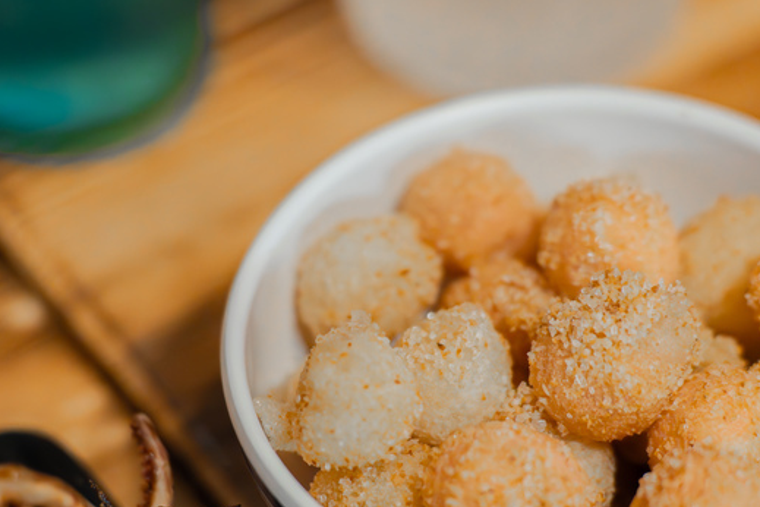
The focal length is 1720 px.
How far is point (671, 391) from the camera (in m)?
0.272
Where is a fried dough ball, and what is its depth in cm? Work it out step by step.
Pixel: (614, 355)
Opposite edges: (549, 413), (683, 292)
Size in pixels = √((683 - 549)² + (413 - 292)²) = 181 px
True size ≈ 2.8 cm
Distance = focal length × true size / size in pixels = 1720 × 2.8 / 181 = 26.6 cm
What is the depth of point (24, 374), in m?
0.363
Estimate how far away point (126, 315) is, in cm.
37.3
